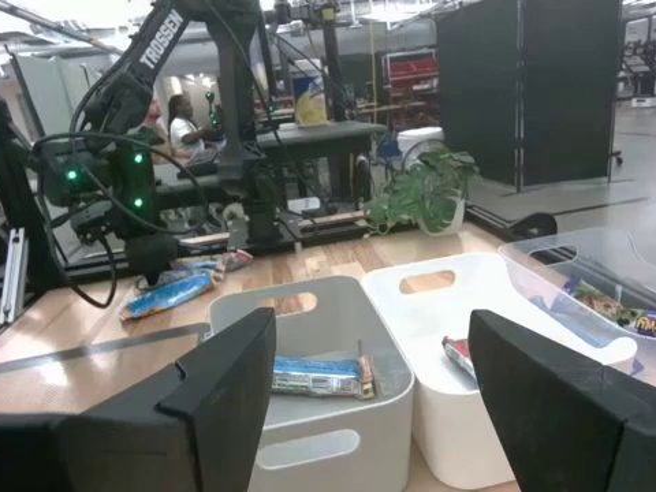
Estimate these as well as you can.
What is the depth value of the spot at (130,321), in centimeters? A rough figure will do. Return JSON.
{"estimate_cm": 58}
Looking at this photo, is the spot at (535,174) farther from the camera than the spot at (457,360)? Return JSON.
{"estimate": true}
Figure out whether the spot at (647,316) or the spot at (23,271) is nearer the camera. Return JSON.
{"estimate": "spot at (647,316)"}
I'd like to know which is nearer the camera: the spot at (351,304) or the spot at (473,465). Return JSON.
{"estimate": "spot at (473,465)"}
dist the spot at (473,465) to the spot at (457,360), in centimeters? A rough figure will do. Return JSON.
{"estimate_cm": 13}
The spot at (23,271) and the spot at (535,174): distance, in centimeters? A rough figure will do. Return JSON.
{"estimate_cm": 350}
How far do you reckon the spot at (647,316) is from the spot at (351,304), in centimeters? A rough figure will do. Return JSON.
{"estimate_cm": 27}
